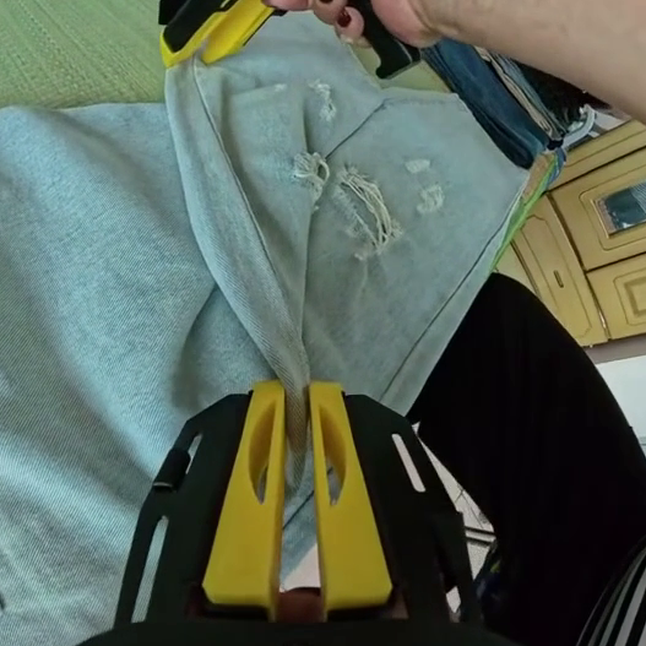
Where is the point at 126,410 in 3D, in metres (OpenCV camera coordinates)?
(-0.116, 0.047, 0.180)

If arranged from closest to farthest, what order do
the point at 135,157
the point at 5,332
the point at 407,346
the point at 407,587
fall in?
the point at 407,587 → the point at 5,332 → the point at 135,157 → the point at 407,346

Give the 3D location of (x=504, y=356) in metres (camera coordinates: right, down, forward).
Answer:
(0.252, 0.036, 0.446)

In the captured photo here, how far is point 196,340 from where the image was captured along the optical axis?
21.1 cm

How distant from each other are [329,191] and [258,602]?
35.2 cm

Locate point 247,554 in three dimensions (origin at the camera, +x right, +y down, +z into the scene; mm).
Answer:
(-16, 47, 60)

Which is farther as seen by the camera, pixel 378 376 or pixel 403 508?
pixel 378 376

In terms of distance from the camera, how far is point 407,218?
405mm

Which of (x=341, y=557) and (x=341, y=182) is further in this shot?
(x=341, y=182)

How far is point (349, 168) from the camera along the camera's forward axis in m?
0.380

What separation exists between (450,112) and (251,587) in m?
0.791

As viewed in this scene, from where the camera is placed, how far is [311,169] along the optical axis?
306mm

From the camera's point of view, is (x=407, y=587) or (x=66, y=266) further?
(x=66, y=266)

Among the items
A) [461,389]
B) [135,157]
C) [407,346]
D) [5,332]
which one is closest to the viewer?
[5,332]

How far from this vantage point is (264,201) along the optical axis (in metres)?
0.270

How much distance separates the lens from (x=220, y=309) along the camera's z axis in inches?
8.68

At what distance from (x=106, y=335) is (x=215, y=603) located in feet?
0.587

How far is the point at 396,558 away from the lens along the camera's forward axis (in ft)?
0.198

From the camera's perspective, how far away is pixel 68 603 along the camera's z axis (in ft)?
0.395

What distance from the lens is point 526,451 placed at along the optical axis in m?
0.381

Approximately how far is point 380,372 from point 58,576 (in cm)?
28.9

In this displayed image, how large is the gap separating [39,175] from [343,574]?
28.5 cm

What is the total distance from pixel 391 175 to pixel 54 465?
44.7cm
